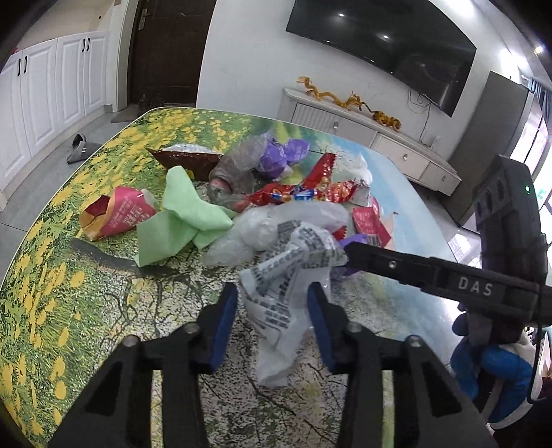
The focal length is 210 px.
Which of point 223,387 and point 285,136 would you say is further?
point 285,136

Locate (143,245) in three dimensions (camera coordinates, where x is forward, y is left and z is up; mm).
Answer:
(116, 82, -8)

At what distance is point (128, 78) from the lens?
134.0cm

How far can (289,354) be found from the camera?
0.110 m

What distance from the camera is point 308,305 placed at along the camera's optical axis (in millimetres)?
109

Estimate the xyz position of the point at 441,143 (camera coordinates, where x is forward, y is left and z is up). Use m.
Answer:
(1.464, -1.676, 0.888)

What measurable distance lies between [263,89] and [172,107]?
1.111 meters

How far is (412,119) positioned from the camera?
4.366 ft

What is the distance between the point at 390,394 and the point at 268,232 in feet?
0.524

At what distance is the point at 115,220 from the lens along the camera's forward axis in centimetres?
13.5

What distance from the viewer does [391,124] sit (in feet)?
4.158

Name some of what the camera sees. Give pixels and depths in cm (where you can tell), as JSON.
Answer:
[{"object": "green sheet", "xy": [179, 217], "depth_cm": 13.5}, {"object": "TV console", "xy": [362, 131], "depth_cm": 118.2}, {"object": "pink-red packet", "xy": [117, 213], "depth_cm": 13.4}, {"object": "picture-printed table", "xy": [68, 268]}, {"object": "purple bag", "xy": [283, 154], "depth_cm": 22.5}, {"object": "brown wrapper", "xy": [189, 160], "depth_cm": 19.9}]

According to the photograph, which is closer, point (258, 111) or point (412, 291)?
point (412, 291)

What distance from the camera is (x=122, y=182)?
19.1 cm

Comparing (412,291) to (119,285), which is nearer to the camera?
(119,285)

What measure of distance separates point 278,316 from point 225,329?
1.38 inches

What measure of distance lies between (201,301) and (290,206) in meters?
0.091

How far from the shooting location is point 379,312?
0.159m
